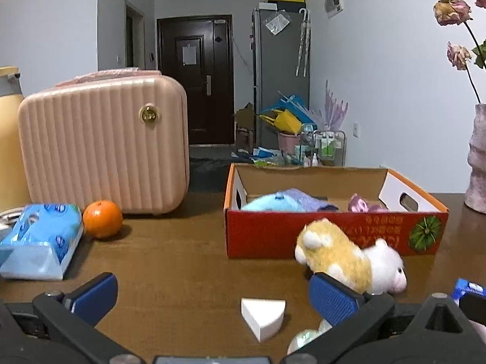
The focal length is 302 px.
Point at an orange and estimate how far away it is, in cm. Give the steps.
Location: (102, 219)
Edge pixels: (99, 200), (106, 239)
Size in the image = sqrt((106 - 99)^2 + (239 - 200)^2) = 40 px
Actual size ≈ 6.0 cm
Depth = focal length * actual size / size in the image = 302 * 6.0 / 40 = 45.3 cm
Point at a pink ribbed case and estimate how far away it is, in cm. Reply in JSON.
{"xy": [103, 145], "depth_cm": 45.7}
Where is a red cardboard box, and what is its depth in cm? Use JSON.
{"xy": [276, 234], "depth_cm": 36.6}
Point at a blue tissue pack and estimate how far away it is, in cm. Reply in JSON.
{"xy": [39, 239], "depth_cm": 32.4}
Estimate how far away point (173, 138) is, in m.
0.459
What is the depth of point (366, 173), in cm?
54.6
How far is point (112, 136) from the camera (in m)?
0.452
